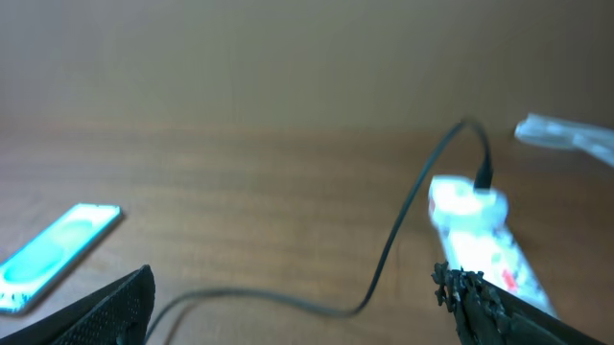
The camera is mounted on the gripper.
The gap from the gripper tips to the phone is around 34.3 centimetres.
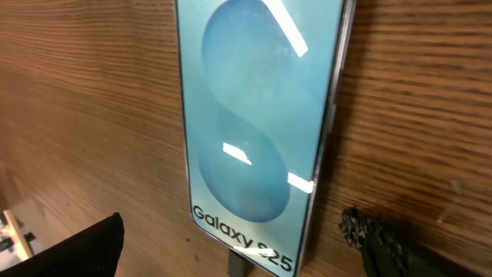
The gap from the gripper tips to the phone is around 6.7 centimetres.
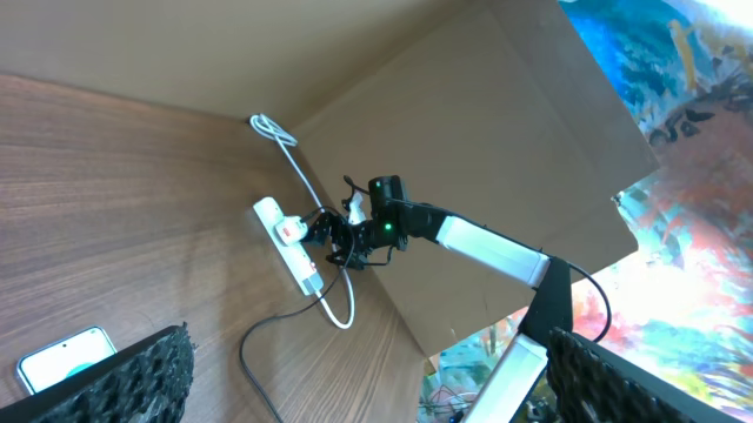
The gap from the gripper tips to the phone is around 34.7 centimetres.
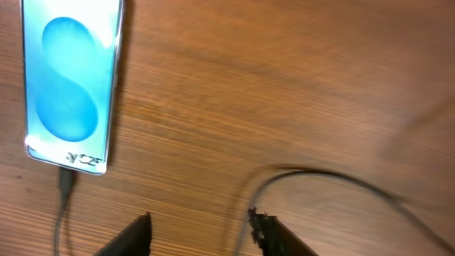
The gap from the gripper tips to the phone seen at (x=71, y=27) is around 16.3 centimetres.
